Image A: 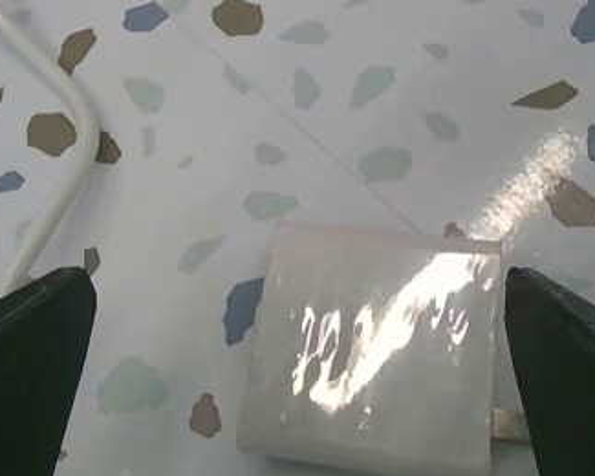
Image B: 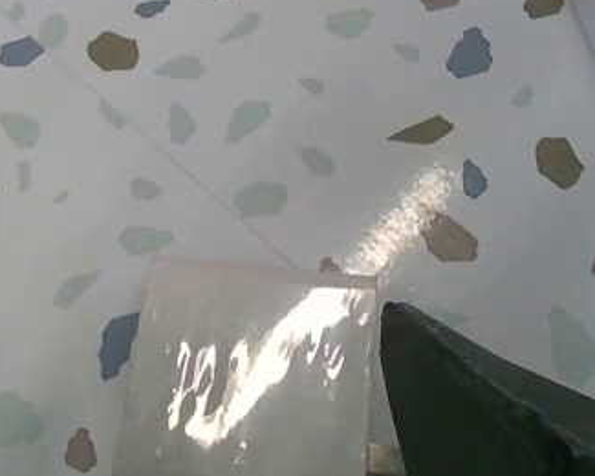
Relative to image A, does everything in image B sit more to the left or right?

Left

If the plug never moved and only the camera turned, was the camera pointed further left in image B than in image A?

No

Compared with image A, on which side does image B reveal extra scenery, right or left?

Right

